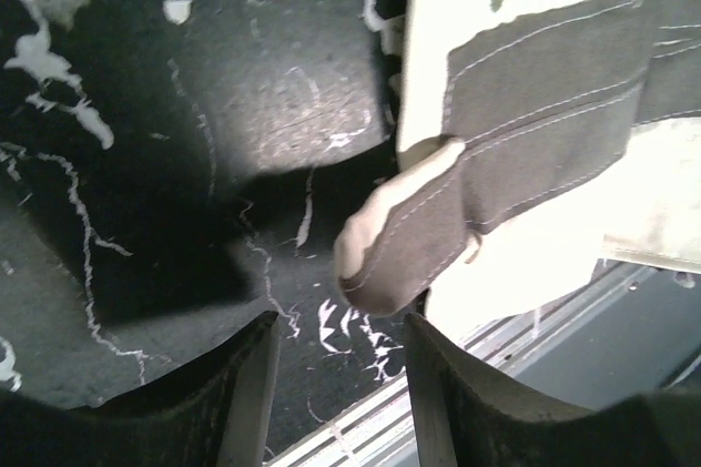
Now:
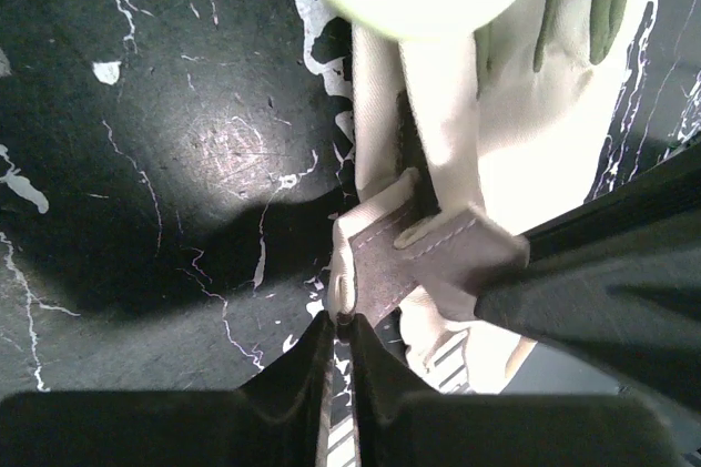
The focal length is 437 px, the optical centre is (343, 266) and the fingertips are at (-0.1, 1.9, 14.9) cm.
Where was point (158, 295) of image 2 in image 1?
[205, 244]
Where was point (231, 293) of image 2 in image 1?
[275, 249]
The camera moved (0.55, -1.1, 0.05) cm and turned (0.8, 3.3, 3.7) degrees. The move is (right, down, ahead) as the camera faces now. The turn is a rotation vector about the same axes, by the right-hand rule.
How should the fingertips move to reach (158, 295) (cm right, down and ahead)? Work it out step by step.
Same point in image 1: (205, 244)
Lens distortion: small
With the camera's turn undone = (205, 244) rotated by (-0.8, -3.3, -3.7) degrees = (176, 260)
Parallax in y = 260 - 295 = -35 px
Pixels from centre = 260 - 266 = -6 px
Depth = (focal length * move down - pixels from centre * move ahead) / parallax = (437 * (-1.1) - (-6) * 0.05) / (-35) = (-480.7 - (-0.3)) / (-35) = -480.4 / (-35) = 13.7 cm
Right of the camera = (x - centre x) * depth / focal length = (158 - 343) * 13.7 / 437 = -5.8 cm
Down from the camera = (y - centre y) * depth / focal length = (295 - 266) * 13.7 / 437 = 0.9 cm
From the fingertips = (right, down, depth) - fingertips = (-5.8, 0.9, 13.7) - (-0.1, 1.9, 14.9) = (-5.7, -1.0, -1.2) cm
Between the fingers? no
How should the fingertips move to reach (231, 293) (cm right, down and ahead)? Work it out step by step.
Same point in image 1: (275, 249)
Lens distortion: small
With the camera's turn undone = (275, 249) rotated by (-0.8, -3.3, -3.7) degrees = (248, 260)
Parallax in y = 260 - 293 = -33 px
Pixels from centre = 260 - 266 = -6 px
Depth = (focal length * move down - pixels from centre * move ahead) / parallax = (437 * (-1.1) - (-6) * 0.05) / (-33) = (-480.7 - (-0.3)) / (-33) = -480.4 / (-33) = 14.6 cm
Right of the camera = (x - centre x) * depth / focal length = (231 - 343) * 14.6 / 437 = -3.7 cm
Down from the camera = (y - centre y) * depth / focal length = (293 - 266) * 14.6 / 437 = 0.9 cm
From the fingertips = (right, down, depth) - fingertips = (-3.7, 0.9, 14.6) - (-0.1, 1.9, 14.9) = (-3.6, -1.0, -0.3) cm
Between the fingers? maybe
